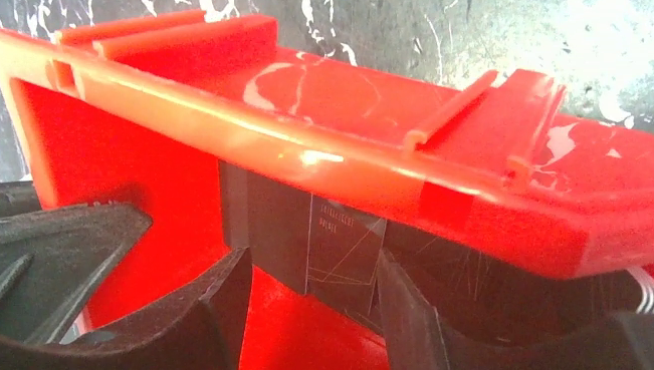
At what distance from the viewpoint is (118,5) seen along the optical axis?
236mm

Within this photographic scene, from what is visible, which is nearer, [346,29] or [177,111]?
[177,111]

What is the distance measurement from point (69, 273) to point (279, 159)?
0.321ft

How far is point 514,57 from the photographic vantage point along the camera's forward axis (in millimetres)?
150

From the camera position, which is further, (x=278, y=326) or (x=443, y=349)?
(x=278, y=326)

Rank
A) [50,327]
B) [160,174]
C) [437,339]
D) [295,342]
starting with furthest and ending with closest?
[295,342], [160,174], [50,327], [437,339]

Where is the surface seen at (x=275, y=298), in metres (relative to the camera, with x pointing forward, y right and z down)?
(0.190, -0.023, 0.050)

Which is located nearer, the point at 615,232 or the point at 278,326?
the point at 615,232

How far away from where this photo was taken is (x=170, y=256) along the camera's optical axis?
0.17 metres

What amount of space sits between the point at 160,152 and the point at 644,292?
0.14m

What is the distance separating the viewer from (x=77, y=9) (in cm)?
25.2

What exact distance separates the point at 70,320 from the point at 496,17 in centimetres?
17.4

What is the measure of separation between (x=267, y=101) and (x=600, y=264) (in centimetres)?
7.7

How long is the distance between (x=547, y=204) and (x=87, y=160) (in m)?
0.13

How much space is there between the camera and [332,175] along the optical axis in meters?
0.07

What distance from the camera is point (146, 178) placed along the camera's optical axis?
6.07 inches

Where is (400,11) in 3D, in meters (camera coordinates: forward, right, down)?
(0.166, 0.027, -0.065)

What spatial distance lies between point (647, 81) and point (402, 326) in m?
0.10

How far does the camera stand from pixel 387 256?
13.9cm

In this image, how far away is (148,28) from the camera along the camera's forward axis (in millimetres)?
113

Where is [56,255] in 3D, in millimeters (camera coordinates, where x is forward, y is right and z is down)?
(130, -83, 22)

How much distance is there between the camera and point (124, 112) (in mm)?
93

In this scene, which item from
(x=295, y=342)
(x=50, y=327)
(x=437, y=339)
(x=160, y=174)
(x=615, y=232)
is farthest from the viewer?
(x=295, y=342)
